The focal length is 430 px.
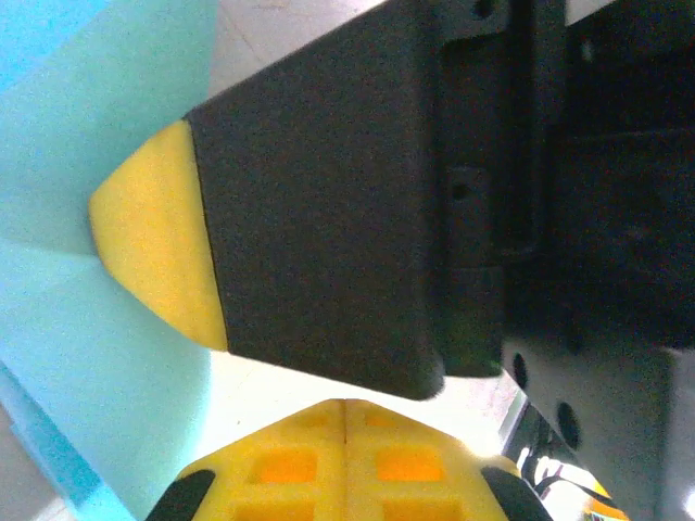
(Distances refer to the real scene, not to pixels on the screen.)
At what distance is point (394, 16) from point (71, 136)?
67 millimetres

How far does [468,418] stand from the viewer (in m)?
0.254

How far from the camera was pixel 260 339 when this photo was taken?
0.219 ft

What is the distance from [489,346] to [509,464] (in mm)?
18

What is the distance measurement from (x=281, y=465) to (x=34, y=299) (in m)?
0.055

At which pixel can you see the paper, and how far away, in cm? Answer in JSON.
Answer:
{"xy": [87, 347], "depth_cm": 8.6}

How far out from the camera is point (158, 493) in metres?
0.101

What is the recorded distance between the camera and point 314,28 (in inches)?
5.05

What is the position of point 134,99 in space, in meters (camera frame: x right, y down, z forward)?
(-0.044, -0.034, 0.089)

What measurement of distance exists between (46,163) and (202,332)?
45mm

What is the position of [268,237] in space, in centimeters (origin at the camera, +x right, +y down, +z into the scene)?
(-1.0, -0.4, 6.0)

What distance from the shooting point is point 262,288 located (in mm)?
64

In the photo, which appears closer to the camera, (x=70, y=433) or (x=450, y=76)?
(x=450, y=76)

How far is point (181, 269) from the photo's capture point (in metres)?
0.068

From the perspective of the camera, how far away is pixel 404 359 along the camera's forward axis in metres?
0.061

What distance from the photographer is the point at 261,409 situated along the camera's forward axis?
0.125 metres

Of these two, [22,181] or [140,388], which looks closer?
[22,181]

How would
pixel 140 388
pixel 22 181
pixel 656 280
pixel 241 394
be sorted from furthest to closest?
pixel 241 394
pixel 140 388
pixel 22 181
pixel 656 280
